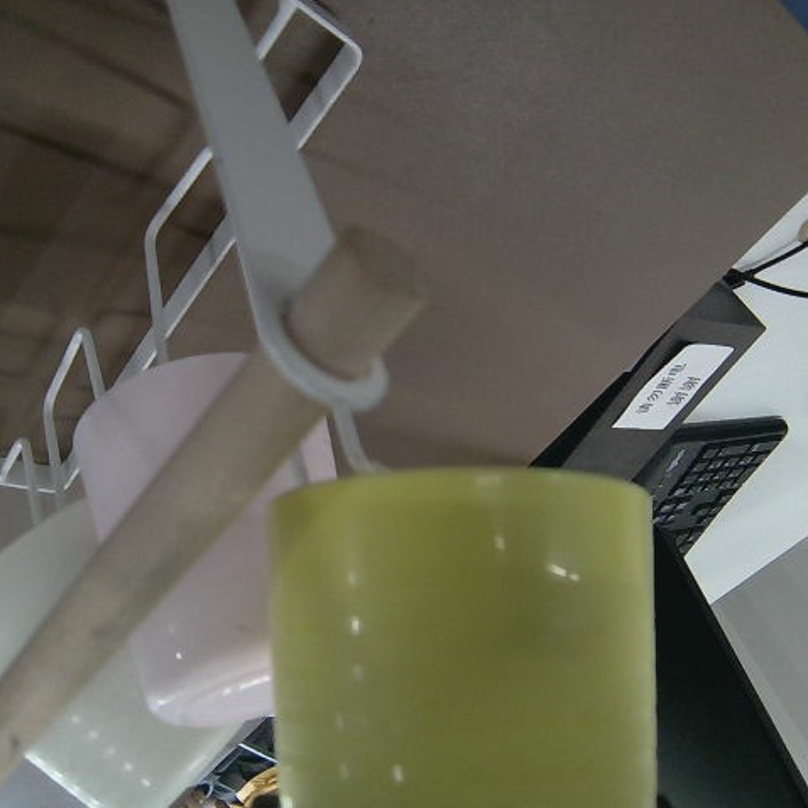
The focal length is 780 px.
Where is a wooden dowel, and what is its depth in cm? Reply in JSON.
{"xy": [362, 296], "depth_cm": 9.3}
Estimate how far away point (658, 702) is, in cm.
48.9
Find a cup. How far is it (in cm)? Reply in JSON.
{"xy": [464, 612], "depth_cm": 11.1}
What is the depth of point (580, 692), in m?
0.114
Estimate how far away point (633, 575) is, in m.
0.125
